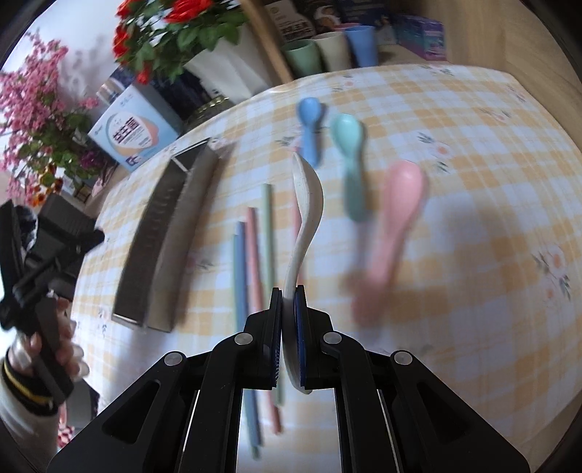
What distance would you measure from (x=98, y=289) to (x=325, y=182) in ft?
1.561

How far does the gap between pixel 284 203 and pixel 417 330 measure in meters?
0.177

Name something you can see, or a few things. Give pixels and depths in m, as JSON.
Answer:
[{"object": "white spoon", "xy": [309, 197], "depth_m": 0.126}, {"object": "pink spoon", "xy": [400, 204], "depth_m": 0.177}, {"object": "tray", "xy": [189, 226], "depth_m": 0.268}]

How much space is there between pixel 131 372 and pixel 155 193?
27.0 cm

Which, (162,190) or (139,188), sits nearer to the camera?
(162,190)

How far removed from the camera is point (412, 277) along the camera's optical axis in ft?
0.508

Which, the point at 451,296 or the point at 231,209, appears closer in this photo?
the point at 451,296

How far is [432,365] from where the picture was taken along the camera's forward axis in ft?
0.390

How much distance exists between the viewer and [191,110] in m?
0.597

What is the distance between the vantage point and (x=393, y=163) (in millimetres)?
209

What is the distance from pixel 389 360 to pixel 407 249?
12.4cm

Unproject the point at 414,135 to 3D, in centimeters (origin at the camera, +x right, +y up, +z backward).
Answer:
(15.2, 12.8, -21.6)

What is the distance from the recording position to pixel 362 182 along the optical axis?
0.700 feet

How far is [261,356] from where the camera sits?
7.2 cm

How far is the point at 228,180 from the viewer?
0.298 meters

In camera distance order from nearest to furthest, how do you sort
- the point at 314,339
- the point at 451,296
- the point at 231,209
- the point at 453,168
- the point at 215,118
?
1. the point at 314,339
2. the point at 451,296
3. the point at 453,168
4. the point at 231,209
5. the point at 215,118

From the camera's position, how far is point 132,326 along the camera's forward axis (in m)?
0.193

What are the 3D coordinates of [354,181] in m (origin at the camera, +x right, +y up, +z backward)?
(0.062, 0.056, -0.196)
